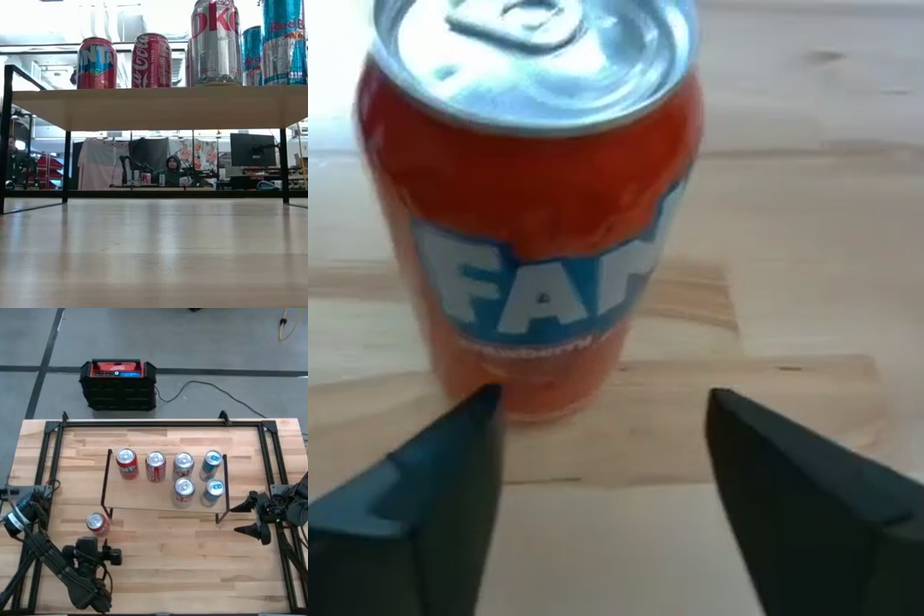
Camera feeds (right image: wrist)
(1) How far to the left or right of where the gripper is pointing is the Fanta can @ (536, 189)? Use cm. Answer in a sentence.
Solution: The arm's lateral step to align the jaws with the Fanta can @ (536, 189) is 1.3 centimetres to the left.
